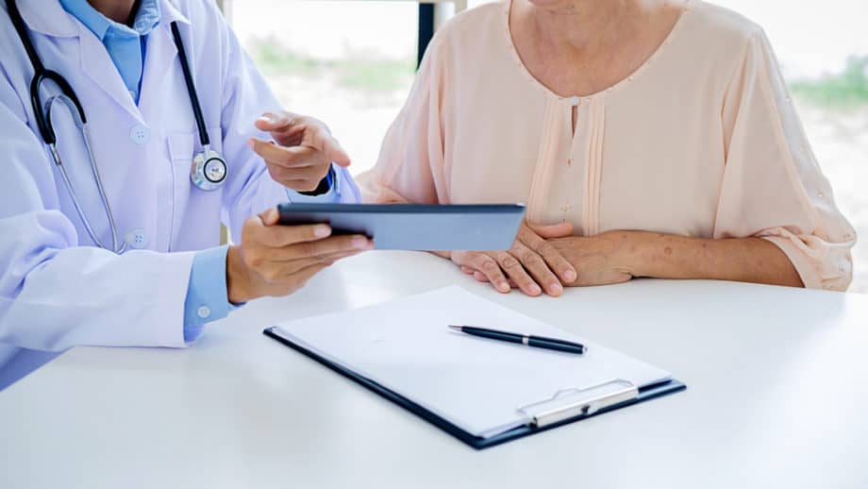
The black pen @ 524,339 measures 9 millimeters across.
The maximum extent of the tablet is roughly 203 millimeters.
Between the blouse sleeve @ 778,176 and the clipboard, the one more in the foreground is the clipboard.
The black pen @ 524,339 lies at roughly 1219 millimeters from the camera.
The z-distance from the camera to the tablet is 1113 millimeters.
